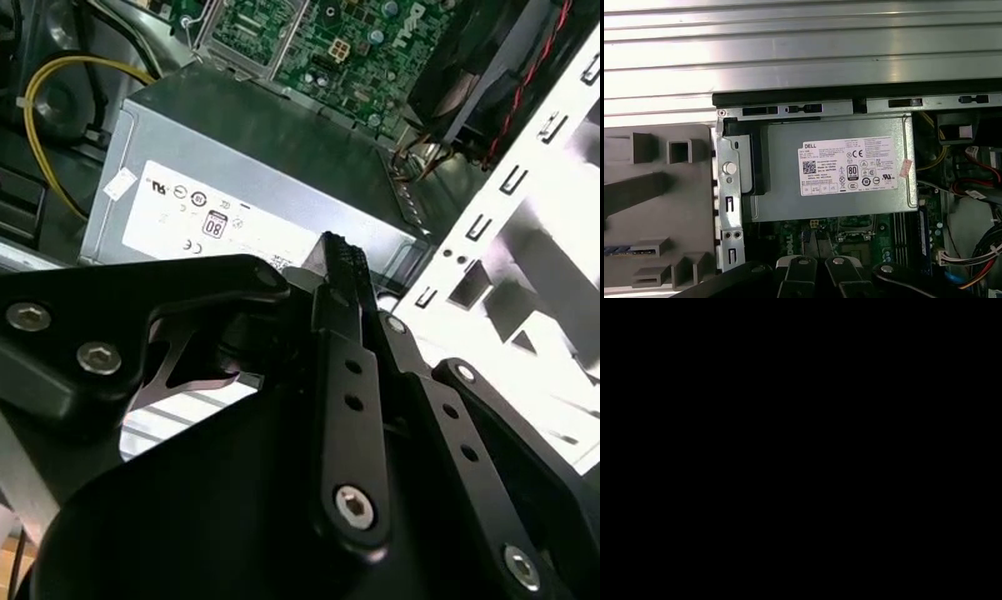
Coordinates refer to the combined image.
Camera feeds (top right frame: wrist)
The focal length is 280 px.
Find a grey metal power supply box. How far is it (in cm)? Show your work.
Location: (835, 172)
Opposite edges: (769, 171), (910, 161)
Span in pixels = sqrt((910 - 769)^2 + (171 - 161)^2) = 141 px
Physical span: about 11.2 cm
Depth = focal length * physical span / span in pixels = 280 * 11.2 / 141 = 22.2 cm
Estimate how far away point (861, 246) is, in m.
0.358
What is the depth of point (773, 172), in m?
0.219
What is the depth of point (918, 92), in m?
0.214
